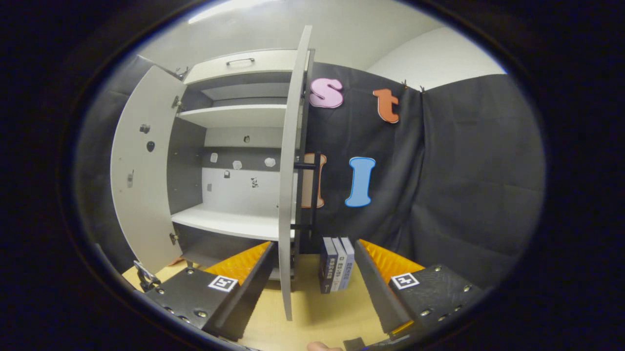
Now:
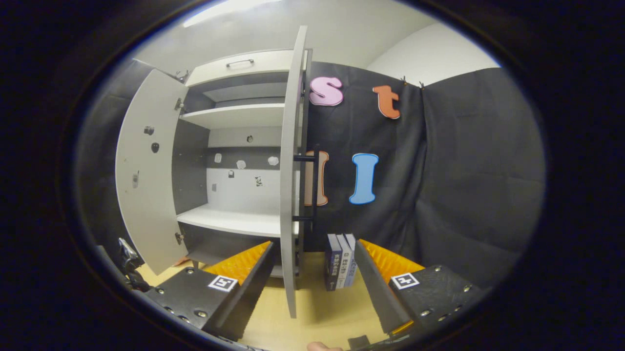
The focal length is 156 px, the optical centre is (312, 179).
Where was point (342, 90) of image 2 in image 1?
[342, 92]
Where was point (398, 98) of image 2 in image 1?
[398, 102]
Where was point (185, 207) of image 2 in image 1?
[179, 207]
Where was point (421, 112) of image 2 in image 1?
[420, 117]
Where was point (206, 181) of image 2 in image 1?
[201, 180]
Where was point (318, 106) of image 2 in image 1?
[318, 108]
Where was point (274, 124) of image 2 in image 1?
[272, 124]
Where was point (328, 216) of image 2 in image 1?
[324, 219]
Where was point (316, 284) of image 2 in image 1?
[311, 287]
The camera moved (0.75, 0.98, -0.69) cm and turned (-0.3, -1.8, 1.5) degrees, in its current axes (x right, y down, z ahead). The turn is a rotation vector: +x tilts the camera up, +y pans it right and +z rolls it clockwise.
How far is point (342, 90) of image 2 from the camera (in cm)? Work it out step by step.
In image 1: (342, 92)
Lens distortion: too large to triangulate
Depth ≈ 77.6 cm
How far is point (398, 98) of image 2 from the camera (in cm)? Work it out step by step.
In image 1: (398, 102)
Lens distortion: too large to triangulate
Depth ≈ 79.8 cm
